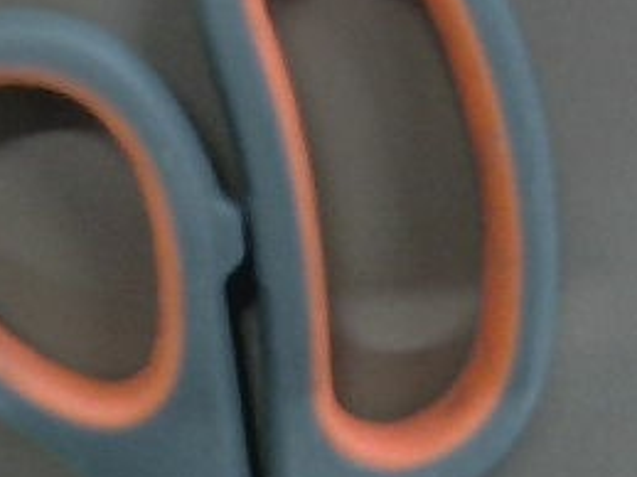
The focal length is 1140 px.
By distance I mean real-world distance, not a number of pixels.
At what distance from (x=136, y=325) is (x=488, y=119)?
48 mm

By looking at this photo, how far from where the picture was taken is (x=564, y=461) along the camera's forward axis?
0.486 feet

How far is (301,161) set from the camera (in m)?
0.129

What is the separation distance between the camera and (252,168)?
0.128m

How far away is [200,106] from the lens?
5.22 inches

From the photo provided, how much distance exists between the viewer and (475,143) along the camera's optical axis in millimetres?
136

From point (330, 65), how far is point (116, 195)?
1.15 inches

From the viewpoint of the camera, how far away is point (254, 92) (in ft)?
0.416

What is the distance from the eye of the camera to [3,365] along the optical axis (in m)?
0.128

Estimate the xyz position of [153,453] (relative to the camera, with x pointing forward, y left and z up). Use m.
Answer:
(0.128, 0.018, -0.024)

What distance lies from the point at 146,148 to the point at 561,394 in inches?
2.38

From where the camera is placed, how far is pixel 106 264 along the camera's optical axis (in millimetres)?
134

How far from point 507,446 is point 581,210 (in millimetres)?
29

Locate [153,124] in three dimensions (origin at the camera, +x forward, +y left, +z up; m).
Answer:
(0.125, 0.018, 0.013)

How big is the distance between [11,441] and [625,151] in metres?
0.082

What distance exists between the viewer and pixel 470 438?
0.138 metres

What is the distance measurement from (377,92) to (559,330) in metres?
0.037

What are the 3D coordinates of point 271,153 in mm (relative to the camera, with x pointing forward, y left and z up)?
(128, 5, 9)
